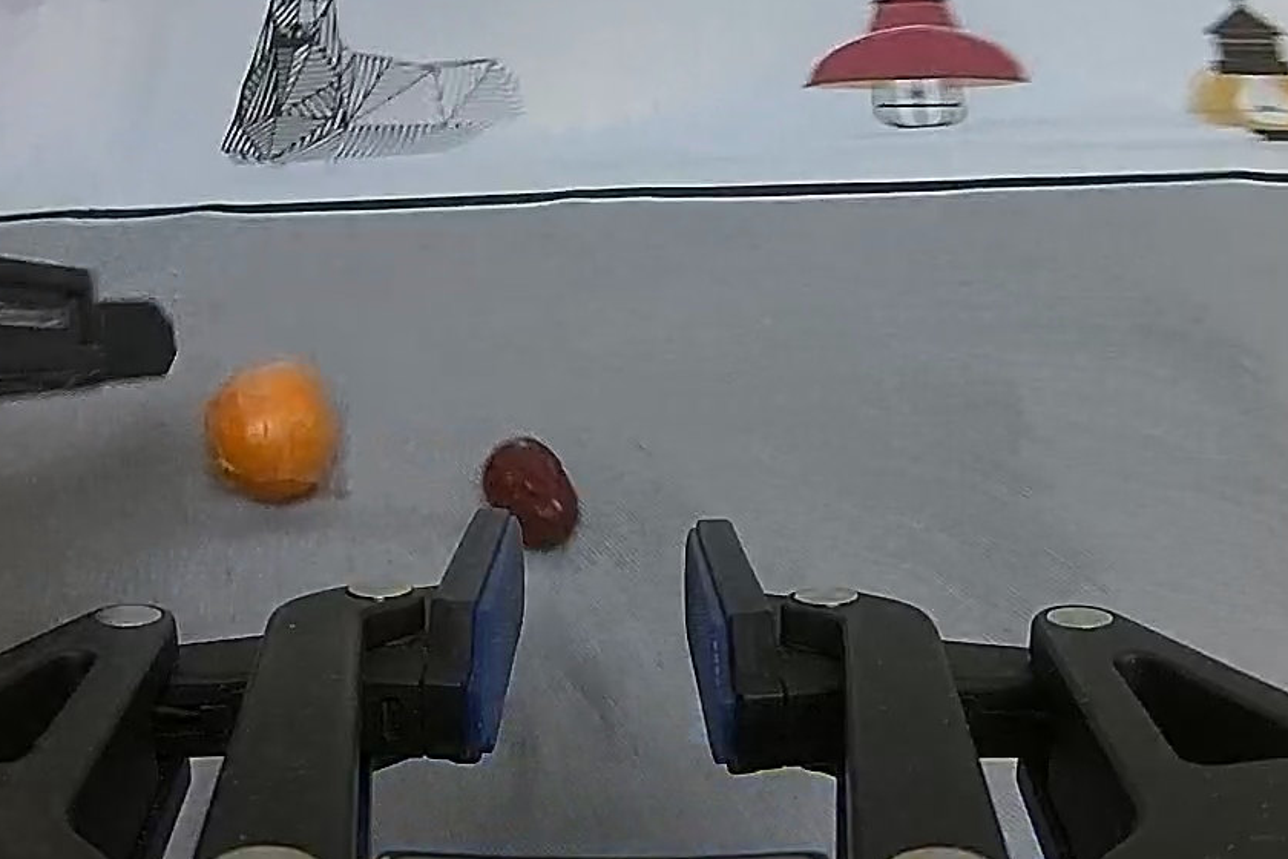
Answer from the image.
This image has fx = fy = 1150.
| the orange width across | 1.5 inches |
